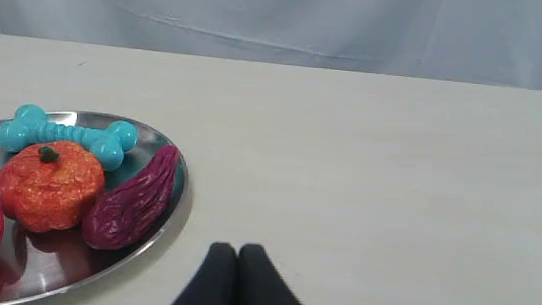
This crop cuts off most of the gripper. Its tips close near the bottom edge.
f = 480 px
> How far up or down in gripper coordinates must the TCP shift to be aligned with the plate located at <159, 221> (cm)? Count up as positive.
-11.3
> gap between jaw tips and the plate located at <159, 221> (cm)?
28.1
